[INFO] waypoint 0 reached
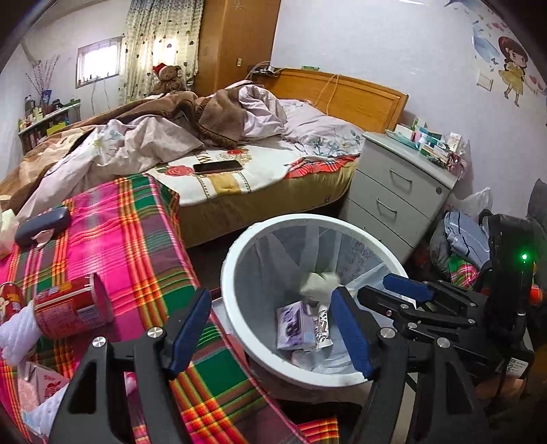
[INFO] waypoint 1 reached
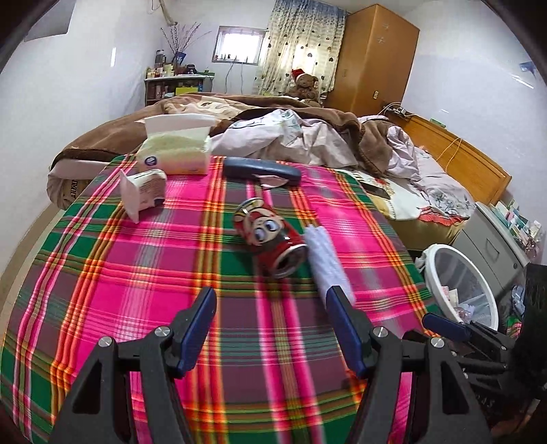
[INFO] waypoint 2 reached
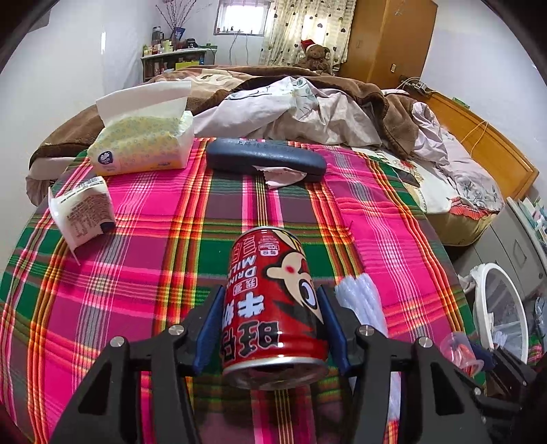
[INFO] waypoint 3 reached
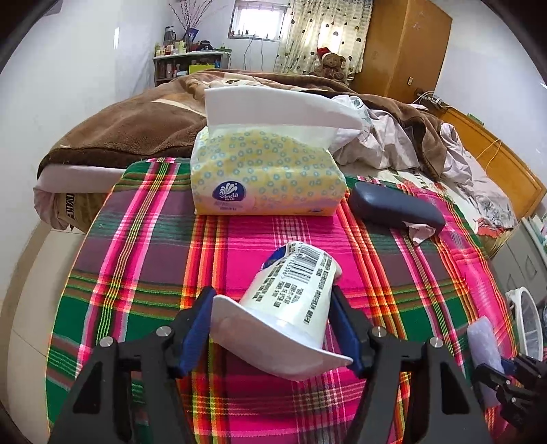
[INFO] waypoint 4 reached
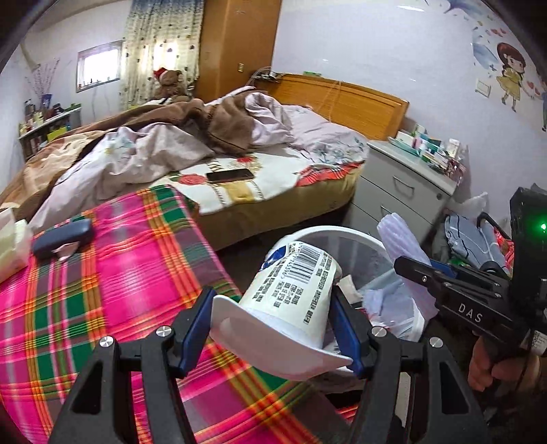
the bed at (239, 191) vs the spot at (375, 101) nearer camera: the bed at (239, 191)
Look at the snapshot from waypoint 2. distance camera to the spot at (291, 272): 0.102 m
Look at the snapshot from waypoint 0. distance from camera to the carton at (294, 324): 0.311 m
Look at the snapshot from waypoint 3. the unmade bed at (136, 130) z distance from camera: 0.289 m
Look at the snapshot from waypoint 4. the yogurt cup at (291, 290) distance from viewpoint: 0.098 m
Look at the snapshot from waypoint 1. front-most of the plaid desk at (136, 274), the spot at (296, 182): the plaid desk at (136, 274)
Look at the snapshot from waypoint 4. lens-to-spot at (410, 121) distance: 0.863 m
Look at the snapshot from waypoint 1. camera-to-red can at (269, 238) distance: 0.207 m
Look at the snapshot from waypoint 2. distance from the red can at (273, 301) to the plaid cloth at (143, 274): 0.117 m
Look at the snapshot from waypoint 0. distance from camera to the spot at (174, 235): 0.260 m
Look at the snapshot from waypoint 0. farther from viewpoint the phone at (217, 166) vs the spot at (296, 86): the spot at (296, 86)
